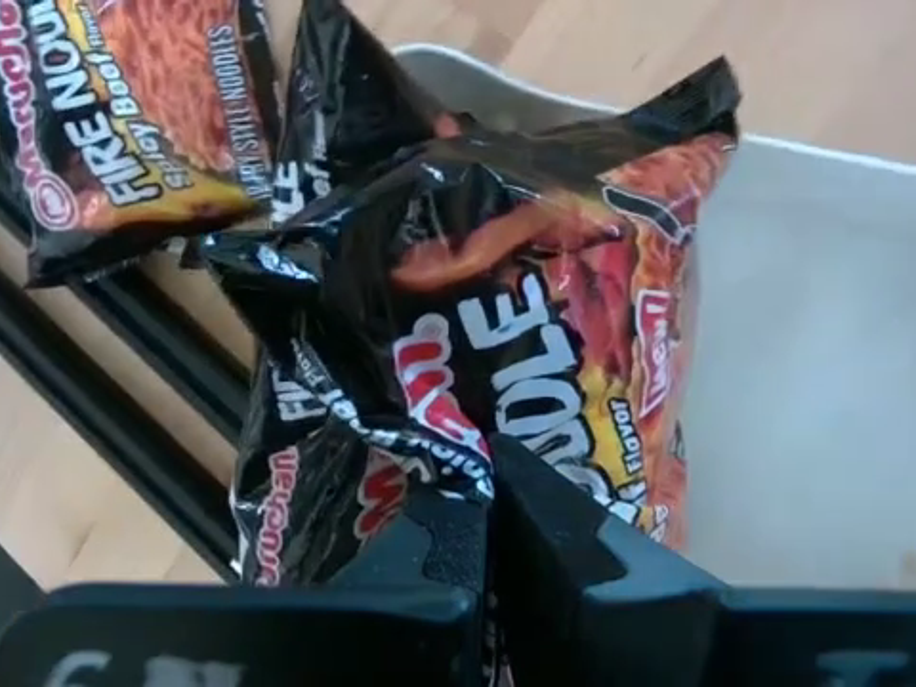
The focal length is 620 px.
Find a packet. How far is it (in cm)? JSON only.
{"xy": [126, 83], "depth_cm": 21.9}
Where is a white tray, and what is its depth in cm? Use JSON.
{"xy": [857, 416], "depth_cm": 19.1}
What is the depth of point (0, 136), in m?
0.242
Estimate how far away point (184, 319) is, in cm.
26.7
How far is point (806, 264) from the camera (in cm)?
18.9
